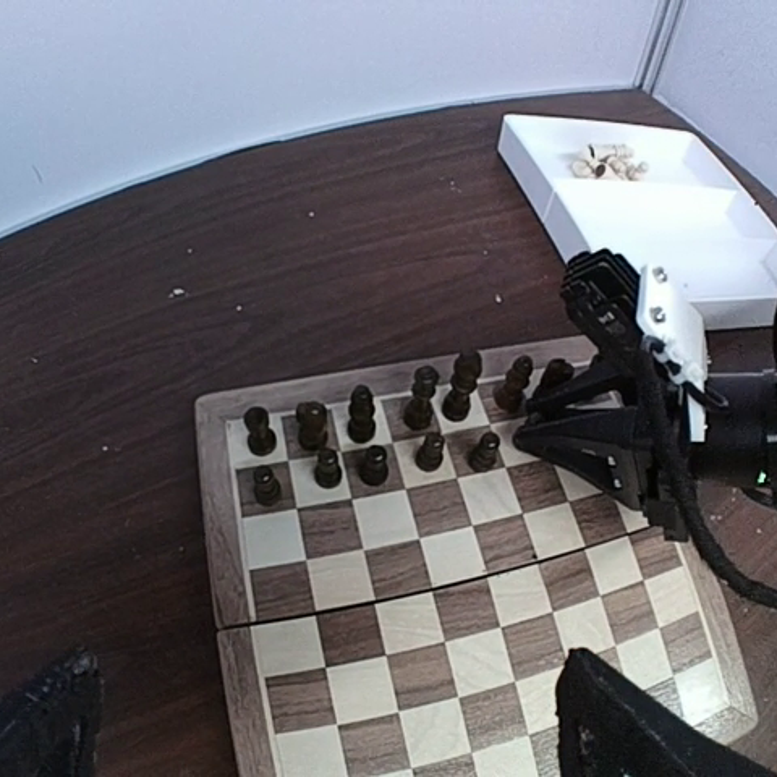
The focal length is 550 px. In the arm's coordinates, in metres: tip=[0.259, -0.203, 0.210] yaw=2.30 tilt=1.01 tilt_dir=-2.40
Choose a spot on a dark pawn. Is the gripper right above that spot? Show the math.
Dark pawn: at (416, 411)
Where the gripper would land: (336, 711)
Offset right in the image ≈ 0.046 m
Offset up in the image ≈ 0.160 m
Image right, in the arm's axes = (cos(yaw), sin(yaw)) = (cos(2.30), sin(2.30)) = (-0.666, 0.746)
Image up, in the arm's axes = (-sin(yaw), cos(yaw)) = (-0.746, -0.666)
Move = offset right * image right + offset up * image up = 0.046 * (-0.666, 0.746) + 0.160 * (-0.746, -0.666) = (-0.150, -0.072) m
New position = tip + move = (0.259, -0.203) + (-0.150, -0.072) = (0.109, -0.275) m
Distance to move = sqrt((-0.150)^2 + (-0.072)^2) = 0.166 m
Lined up (within 0.02 m)? 0.166 >= 0.02, so no
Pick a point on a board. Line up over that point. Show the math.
Board: at (402, 619)
Where the gripper would land: (336, 711)
Offset right in the image ≈ 0.033 m
Offset up in the image ≈ 0.047 m
Image right, in the arm's axes = (cos(yaw), sin(yaw)) = (cos(2.30), sin(2.30)) = (-0.666, 0.746)
Image up, in the arm's axes = (-sin(yaw), cos(yaw)) = (-0.746, -0.666)
Move = offset right * image right + offset up * image up = 0.033 * (-0.666, 0.746) + 0.047 * (-0.746, -0.666) = (-0.057, -0.007) m
New position = tip + move = (0.259, -0.203) + (-0.057, -0.007) = (0.202, -0.210) m
Distance to move = sqrt((-0.057)^2 + (-0.007)^2) = 0.057 m
Lined up before moving (within 0.02 m)? 0.057 >= 0.02, so no
